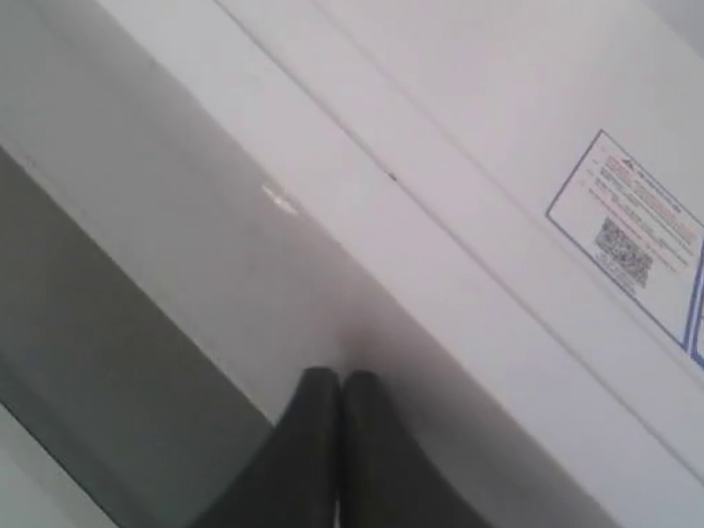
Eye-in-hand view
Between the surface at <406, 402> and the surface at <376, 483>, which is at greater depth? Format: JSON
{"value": "surface at <406, 402>"}
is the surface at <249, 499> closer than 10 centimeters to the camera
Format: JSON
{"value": true}
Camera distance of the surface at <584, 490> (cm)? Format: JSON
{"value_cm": 11.6}
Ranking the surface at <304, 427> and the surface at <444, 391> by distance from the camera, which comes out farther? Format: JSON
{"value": "surface at <444, 391>"}
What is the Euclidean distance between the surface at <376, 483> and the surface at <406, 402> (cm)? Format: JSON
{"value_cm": 4.5}
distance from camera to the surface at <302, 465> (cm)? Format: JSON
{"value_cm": 8.6}
